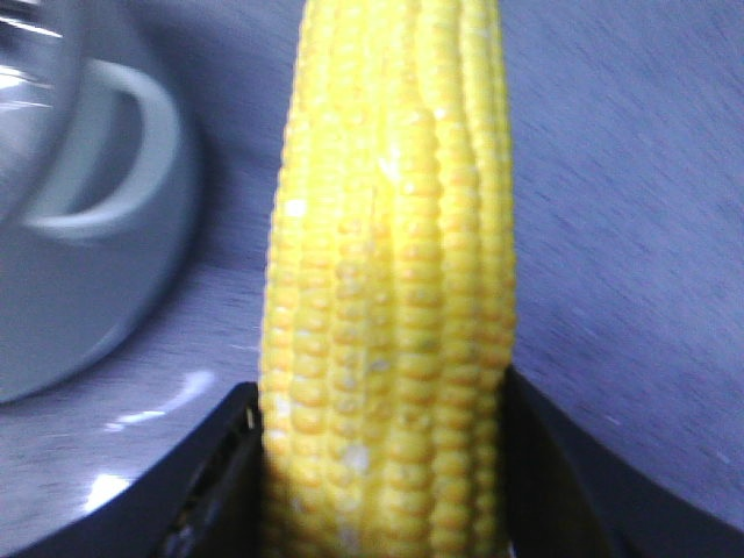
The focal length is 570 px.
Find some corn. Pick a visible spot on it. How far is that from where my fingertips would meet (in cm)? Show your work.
Where the fingertips would meet: pixel (382, 422), depth ≈ 11.7 cm
Corn: pixel (386, 355), depth ≈ 9.4 cm
Ahead = object depth - fingertip depth = 9.4 - 11.7 = -2.3 cm
Right of the fingertips ≈ 0.0 cm
Down from the fingertips ≈ -1.7 cm
Total distance = √(ahead² + right² + down²) = √((-2.3)² + 0.0² + (-1.7)²) = 2.9 cm
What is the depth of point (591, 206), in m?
0.332
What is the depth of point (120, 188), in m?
0.215
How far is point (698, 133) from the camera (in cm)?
34.2
